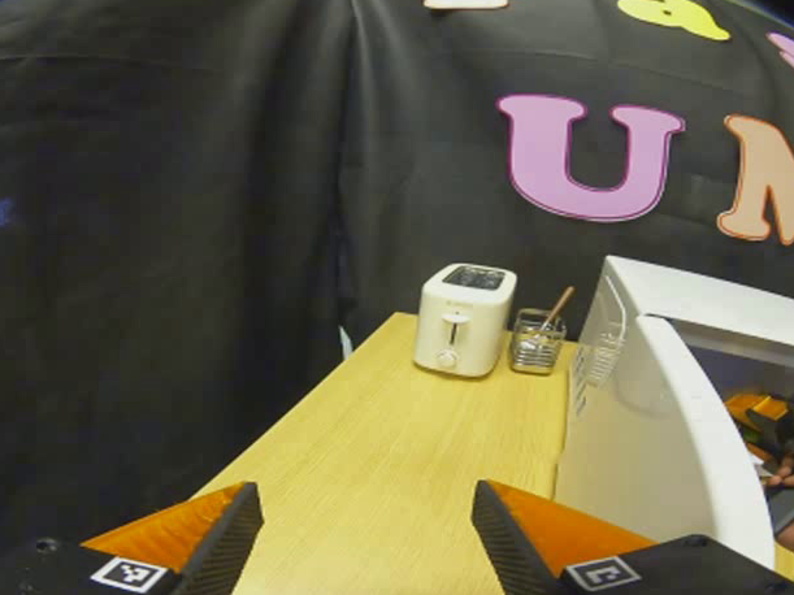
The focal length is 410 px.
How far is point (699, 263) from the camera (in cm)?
53.7
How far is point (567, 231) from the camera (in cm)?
64.2
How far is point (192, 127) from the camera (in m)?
0.430
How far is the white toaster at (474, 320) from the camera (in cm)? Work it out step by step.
Real span ≈ 12.6 cm
Opposite edges: (418, 311), (506, 326)
Apparent span = √((506 - 418)² + (326 - 311)²) = 89 px
Distance from the camera = focal length · real span / apparent span = 410 · 12.6 / 89 = 58.0 cm
